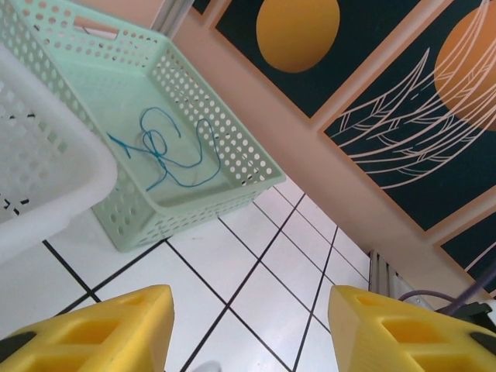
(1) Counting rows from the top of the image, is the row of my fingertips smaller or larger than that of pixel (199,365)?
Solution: Smaller.
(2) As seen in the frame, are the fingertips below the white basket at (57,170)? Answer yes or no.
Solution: Yes.
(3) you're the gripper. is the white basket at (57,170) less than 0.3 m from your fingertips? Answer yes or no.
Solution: Yes.
